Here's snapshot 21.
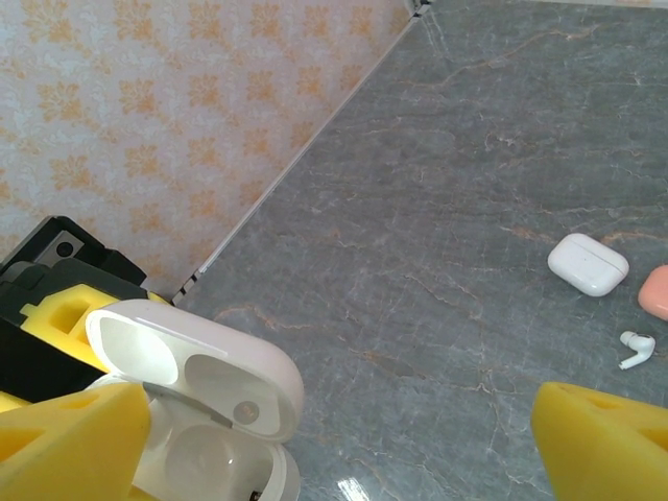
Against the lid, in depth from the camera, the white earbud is farther.
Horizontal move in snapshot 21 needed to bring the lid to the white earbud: right.
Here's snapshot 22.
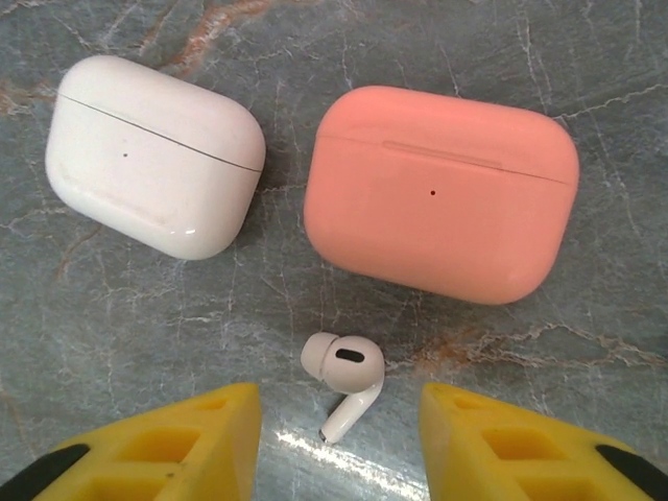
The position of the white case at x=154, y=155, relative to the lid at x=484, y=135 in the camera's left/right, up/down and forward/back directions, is 7.6 centimeters left, 0.1 centimeters down and 1.6 centimeters forward.
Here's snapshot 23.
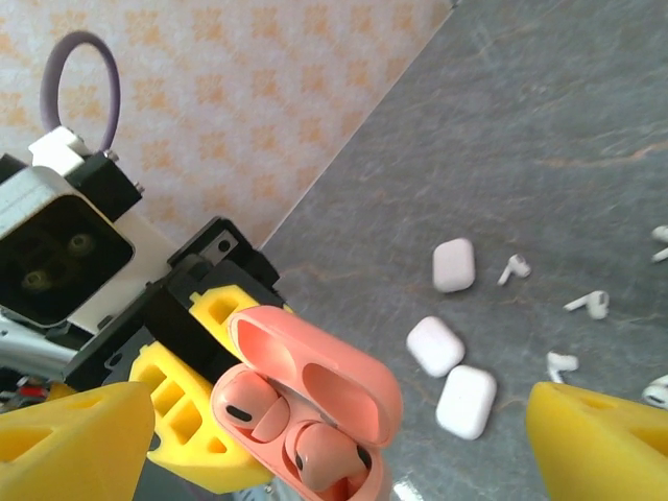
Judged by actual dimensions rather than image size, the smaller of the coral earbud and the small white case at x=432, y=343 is the coral earbud.
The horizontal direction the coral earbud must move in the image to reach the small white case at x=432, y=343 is right.
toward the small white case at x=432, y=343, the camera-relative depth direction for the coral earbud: farther
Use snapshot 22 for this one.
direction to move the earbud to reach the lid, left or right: right
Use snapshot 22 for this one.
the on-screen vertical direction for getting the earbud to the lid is up
